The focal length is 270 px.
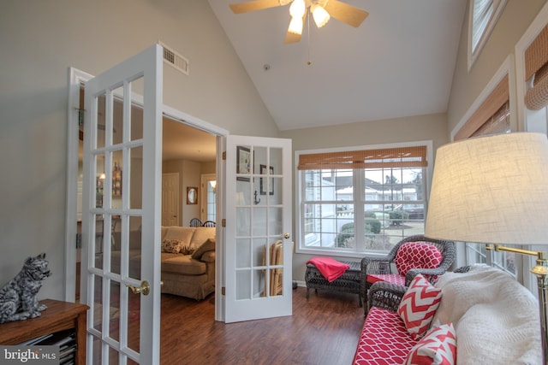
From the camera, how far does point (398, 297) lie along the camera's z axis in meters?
2.16

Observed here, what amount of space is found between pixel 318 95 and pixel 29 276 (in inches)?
132

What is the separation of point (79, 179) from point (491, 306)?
223 cm

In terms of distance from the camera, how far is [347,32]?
111 inches

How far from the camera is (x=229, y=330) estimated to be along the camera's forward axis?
9.02ft

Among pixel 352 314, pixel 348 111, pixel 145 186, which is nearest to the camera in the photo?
pixel 145 186

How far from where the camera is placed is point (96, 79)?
1491 mm

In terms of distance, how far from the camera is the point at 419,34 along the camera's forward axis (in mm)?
2730

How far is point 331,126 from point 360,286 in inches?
89.8

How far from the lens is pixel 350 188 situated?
4.10 metres

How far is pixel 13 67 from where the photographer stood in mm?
1309

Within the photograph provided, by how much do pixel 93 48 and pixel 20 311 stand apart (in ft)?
4.82

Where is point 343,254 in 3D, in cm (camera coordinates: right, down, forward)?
(102, 105, 397)

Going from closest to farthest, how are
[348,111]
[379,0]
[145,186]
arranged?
[145,186] → [379,0] → [348,111]

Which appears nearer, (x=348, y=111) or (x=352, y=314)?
(x=352, y=314)

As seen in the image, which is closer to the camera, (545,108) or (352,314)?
(545,108)

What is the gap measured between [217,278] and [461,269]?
2294 mm

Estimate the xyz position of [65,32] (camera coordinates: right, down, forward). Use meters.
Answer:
(-1.17, -0.84, 1.53)

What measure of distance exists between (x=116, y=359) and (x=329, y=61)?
324cm

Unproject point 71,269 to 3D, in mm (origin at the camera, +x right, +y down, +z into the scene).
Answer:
(-1118, 482, 1503)

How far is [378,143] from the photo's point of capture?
12.6 ft

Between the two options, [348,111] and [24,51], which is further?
[348,111]

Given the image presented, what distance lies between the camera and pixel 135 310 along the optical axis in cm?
132
